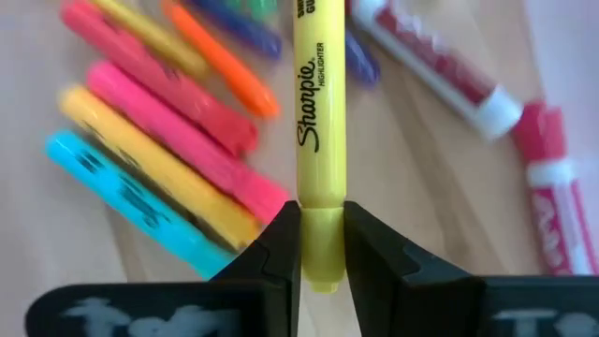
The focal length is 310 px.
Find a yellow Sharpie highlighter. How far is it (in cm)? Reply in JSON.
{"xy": [320, 132], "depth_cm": 9.4}
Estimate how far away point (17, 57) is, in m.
0.172
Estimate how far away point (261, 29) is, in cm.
15.6
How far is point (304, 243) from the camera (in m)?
0.095
